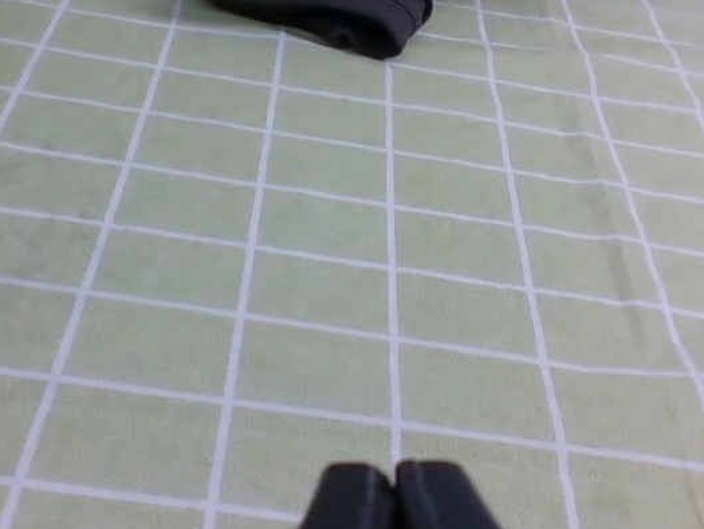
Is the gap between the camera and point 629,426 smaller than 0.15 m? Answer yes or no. No.
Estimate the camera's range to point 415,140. Roughly 0.497 m.
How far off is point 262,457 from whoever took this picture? Roughly 0.334 m.
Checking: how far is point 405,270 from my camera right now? Roughly 0.420 m.
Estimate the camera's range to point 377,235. Roughly 0.434 m.
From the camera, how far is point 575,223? Roughly 0.467 m.
